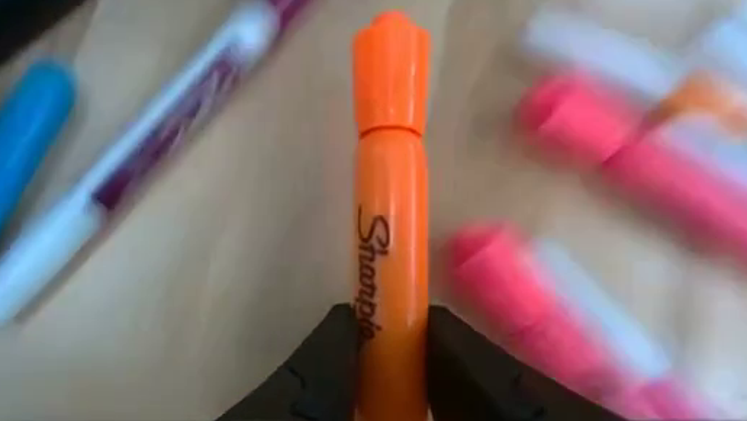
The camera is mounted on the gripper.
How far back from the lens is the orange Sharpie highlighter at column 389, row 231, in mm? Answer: About 97 millimetres
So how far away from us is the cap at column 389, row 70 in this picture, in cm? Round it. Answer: About 10 centimetres
